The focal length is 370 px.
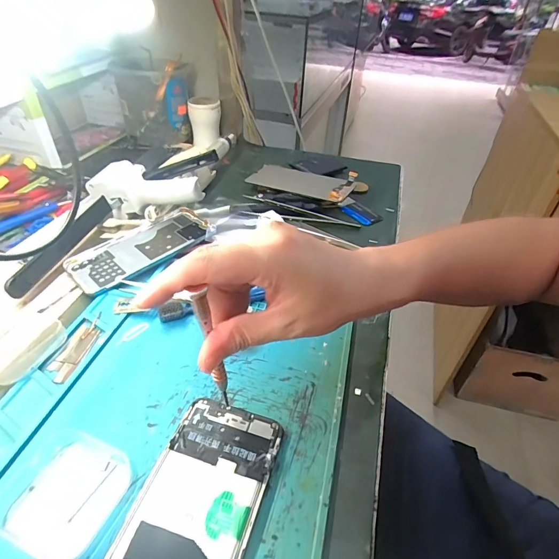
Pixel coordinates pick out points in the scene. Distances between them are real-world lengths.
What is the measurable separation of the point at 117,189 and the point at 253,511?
37.6 centimetres

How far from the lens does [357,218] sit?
19.32 inches

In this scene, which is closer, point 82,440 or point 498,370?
point 82,440

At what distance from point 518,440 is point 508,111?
94.4 cm

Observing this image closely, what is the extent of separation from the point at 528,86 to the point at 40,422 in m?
1.246

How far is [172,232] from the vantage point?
440mm

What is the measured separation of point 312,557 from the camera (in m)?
0.211

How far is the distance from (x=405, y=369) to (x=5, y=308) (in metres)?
1.058

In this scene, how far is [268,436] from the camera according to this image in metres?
0.257

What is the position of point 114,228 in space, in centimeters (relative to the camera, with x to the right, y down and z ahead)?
(-20.5, -6.2, 45.5)

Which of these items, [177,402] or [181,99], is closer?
[177,402]

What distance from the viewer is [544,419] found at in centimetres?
108.5

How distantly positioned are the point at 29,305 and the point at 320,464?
312 millimetres

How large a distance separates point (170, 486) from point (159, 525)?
0.88 inches

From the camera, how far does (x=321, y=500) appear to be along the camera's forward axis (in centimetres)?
23.3

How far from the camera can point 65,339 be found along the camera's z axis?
1.048ft

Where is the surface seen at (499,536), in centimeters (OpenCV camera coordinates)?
(24.4, 28.5, 40.8)

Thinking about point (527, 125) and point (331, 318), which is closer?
point (331, 318)

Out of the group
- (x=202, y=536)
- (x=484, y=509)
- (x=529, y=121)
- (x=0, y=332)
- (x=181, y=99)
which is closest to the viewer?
(x=202, y=536)

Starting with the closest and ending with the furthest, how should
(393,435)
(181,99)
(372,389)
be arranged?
(372,389)
(393,435)
(181,99)

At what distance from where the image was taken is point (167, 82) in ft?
1.866

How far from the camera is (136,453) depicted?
25.3 cm

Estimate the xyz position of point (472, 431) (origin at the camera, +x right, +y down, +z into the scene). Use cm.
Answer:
(58.3, 45.9, 111.5)
